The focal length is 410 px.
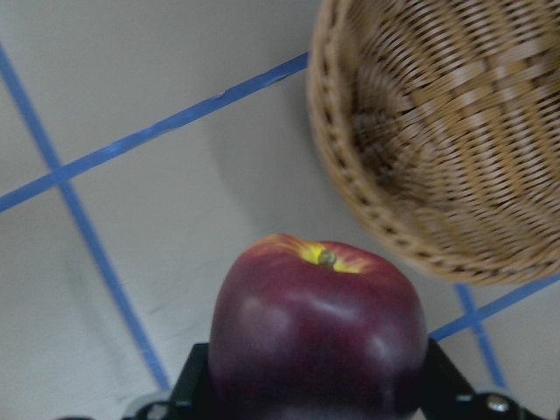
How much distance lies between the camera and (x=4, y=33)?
0.274m

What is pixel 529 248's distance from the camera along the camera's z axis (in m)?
0.253

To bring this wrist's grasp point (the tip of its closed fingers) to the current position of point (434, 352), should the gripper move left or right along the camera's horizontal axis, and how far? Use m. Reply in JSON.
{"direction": "right", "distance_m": 0.039}

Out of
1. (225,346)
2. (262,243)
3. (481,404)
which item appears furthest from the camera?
(262,243)

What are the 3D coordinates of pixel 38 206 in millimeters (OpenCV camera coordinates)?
(-171, -3, 286)

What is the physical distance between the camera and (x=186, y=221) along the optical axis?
0.297 meters

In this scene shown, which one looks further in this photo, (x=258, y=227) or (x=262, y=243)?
(x=258, y=227)

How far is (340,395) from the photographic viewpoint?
0.401 feet

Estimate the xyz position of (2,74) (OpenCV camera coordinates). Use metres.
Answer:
(-0.191, -0.094, 0.277)

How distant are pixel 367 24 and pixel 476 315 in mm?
236

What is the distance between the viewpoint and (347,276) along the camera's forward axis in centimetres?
13.2

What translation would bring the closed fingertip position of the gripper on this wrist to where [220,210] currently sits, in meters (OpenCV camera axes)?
(-0.056, -0.058, 0.138)

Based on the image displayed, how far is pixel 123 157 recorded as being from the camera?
0.947 feet

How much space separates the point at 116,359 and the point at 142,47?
22.6cm

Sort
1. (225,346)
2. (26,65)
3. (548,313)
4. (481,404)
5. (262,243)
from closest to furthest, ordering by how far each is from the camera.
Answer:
(481,404) → (225,346) → (262,243) → (26,65) → (548,313)

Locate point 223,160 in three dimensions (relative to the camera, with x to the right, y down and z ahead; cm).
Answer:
(-4.2, -3.7, 29.5)

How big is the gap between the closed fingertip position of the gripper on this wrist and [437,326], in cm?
20.0

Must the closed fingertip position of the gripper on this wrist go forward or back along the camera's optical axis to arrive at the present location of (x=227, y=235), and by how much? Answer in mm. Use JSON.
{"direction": "forward", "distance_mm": 140}

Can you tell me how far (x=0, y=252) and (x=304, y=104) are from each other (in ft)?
0.790

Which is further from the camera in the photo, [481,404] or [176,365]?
[176,365]

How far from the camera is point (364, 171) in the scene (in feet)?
0.919

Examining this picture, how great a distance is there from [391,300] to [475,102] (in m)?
0.218

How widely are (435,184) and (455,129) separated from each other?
4.1 cm

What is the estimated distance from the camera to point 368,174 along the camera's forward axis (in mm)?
282

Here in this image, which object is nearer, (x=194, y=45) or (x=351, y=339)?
(x=351, y=339)

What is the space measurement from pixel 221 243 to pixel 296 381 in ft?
0.615

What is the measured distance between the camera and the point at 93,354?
0.978ft
